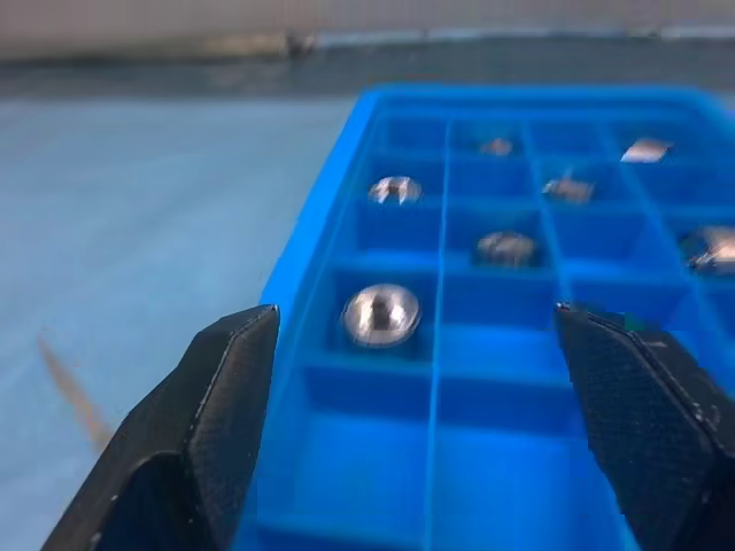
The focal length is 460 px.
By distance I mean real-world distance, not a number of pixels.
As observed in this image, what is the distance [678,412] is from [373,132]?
0.872 feet

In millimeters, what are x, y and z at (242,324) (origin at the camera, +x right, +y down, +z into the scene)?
(-24, 9, 85)

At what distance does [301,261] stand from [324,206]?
0.043m

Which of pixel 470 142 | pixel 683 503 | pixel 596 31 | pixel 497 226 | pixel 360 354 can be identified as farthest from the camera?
pixel 596 31

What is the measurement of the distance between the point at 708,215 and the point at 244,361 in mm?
244

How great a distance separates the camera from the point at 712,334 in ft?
0.549

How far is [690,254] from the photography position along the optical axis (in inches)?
8.60

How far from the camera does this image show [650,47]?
1.823 ft

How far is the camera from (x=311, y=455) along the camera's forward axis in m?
0.165

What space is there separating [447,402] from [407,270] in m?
0.067

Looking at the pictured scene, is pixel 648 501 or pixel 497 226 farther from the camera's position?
pixel 497 226

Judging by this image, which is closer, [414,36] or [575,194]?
[575,194]

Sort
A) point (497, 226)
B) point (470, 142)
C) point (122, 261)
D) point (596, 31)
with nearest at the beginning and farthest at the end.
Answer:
point (497, 226), point (122, 261), point (470, 142), point (596, 31)

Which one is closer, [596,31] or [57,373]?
[57,373]

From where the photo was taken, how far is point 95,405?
20.1cm

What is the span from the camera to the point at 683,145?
0.934 feet

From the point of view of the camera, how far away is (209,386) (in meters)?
0.068

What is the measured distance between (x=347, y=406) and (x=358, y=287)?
0.060 meters

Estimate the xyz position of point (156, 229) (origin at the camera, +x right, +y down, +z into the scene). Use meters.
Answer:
(-0.147, -0.034, 0.312)

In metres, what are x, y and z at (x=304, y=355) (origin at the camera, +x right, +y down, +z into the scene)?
(-0.024, 0.029, 0.170)

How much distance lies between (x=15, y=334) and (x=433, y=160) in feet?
0.846

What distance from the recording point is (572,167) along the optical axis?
277 millimetres

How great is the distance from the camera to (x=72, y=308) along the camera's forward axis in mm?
253
